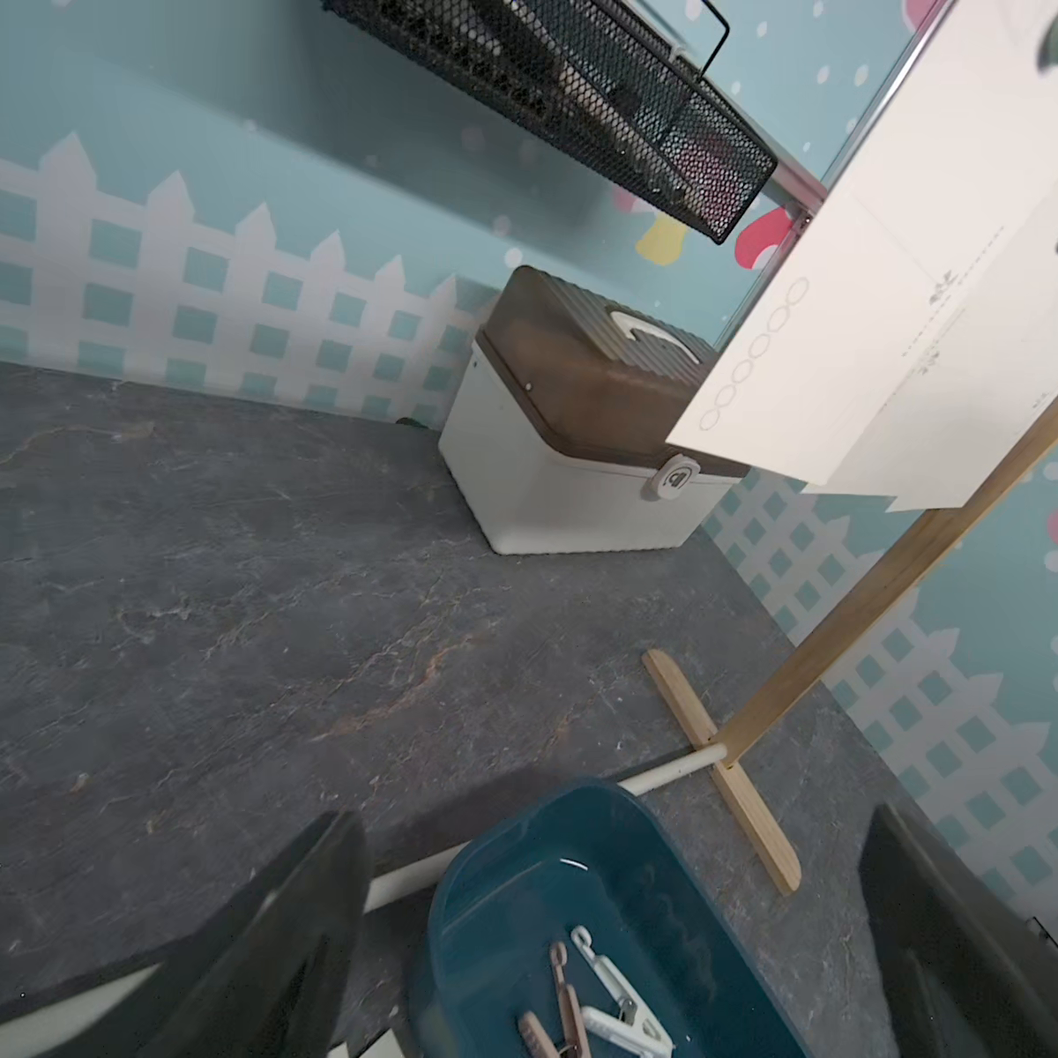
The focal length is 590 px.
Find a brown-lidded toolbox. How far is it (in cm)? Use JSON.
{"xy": [580, 383], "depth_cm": 49.8}
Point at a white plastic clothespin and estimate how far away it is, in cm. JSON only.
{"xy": [639, 1019], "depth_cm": 33.7}
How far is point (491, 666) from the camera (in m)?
0.481
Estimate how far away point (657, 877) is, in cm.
37.3
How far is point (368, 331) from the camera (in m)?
0.616
